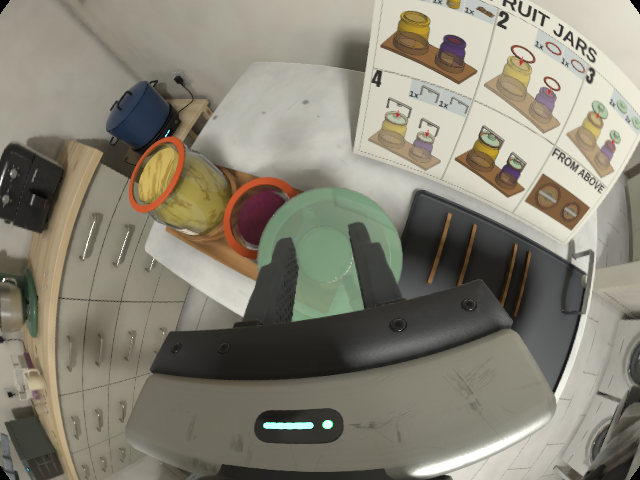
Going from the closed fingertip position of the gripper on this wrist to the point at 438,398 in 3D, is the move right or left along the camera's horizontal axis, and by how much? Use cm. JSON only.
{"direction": "right", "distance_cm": 2.2}

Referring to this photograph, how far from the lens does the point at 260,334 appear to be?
6.5 centimetres

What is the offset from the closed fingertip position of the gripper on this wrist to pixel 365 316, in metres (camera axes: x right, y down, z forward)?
(0.011, 0.019, -0.091)

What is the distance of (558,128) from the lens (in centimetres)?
16.6

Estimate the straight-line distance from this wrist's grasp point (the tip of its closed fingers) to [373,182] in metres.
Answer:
0.223

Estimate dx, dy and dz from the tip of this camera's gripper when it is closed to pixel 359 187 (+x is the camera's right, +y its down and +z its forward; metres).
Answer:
(0.057, -0.081, 0.191)

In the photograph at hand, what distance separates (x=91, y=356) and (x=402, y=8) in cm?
139.8

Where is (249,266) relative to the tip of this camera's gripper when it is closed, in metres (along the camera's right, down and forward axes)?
(-0.105, 0.036, 0.180)

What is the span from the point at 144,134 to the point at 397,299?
1155 mm

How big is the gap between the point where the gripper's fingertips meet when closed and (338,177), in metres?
0.224

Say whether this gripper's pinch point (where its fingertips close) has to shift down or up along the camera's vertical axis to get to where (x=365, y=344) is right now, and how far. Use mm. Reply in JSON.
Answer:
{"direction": "down", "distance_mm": 23}

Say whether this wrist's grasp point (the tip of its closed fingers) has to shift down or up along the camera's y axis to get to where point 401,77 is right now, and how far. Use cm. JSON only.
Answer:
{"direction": "up", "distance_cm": 20.7}

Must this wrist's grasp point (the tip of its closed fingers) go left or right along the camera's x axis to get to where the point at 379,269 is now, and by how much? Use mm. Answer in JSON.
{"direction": "right", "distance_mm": 24}

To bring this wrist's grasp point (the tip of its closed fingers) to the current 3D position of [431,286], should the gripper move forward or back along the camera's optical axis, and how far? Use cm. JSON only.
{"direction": "forward", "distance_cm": 14.2}

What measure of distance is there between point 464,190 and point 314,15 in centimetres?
52.7

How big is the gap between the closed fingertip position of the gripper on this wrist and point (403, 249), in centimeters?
19.5

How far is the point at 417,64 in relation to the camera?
215 mm

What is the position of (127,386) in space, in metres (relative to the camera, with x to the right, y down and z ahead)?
(-1.053, 0.801, 0.805)

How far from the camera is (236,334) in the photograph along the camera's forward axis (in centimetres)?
6.6

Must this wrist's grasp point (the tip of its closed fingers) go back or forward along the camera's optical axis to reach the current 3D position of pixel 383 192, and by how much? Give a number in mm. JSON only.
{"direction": "forward", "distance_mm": 184}
